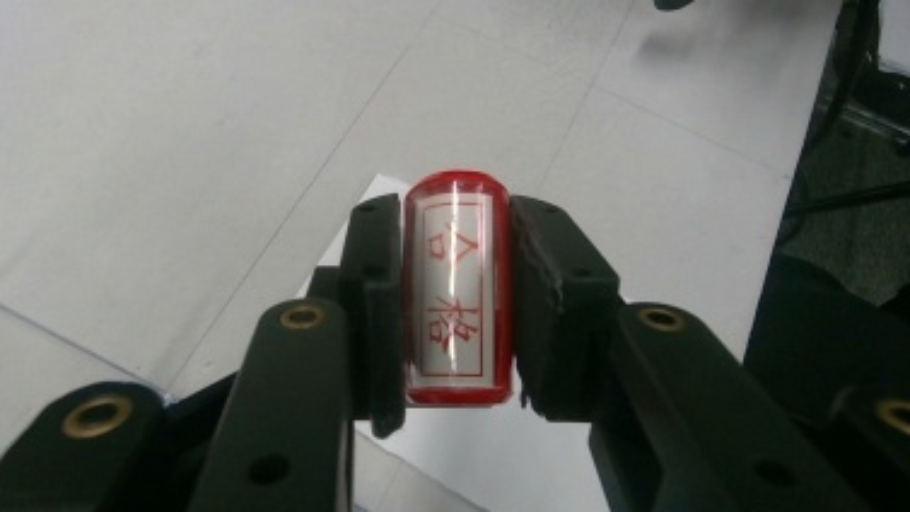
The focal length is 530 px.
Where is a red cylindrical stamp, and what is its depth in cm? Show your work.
Location: (457, 201)
Edges: (457, 172), (457, 404)
Size in pixels = 404 − 172 = 232 px
Real size ≈ 4.6 cm
Depth = focal length × real size / size in pixels = 530 × 4.6 / 232 = 10.5 cm
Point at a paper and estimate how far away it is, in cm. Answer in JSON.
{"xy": [512, 460], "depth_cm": 19.7}
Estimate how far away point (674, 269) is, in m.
0.233
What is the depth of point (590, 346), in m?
0.085
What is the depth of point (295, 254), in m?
0.223
